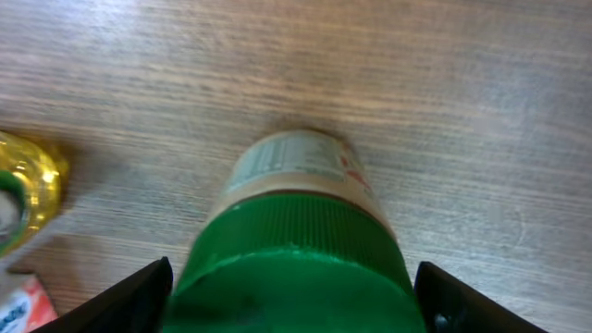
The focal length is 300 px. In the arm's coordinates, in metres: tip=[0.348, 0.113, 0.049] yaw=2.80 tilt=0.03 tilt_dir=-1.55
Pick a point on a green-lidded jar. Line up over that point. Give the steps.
Green-lidded jar: at (294, 269)
Spot straight below the gripper: (294, 189)
Error right in the image: about 0.000 m
Error up in the image: about 0.023 m (as if seen from straight overhead; perspective puts the point's pixel below the landing spot)
Image right, in the arm's axes = (cos(yaw), sin(yaw)) = (cos(2.80), sin(2.80)) = (-0.942, 0.335)
Image up, in the arm's axes = (-sin(yaw), cos(yaw)) = (-0.335, -0.942)
Move = error right * image right + error up * image up = 0.000 * (-0.942, 0.335) + 0.023 * (-0.335, -0.942) = (-0.008, -0.022) m
Goal = tip + move = (0.348, 0.113) + (-0.008, -0.022) = (0.340, 0.091) m
Length of the move = sqrt((-0.008)^2 + (-0.022)^2) = 0.023 m
Lined up already (within 0.02 m)? 0.023 >= 0.02, so no
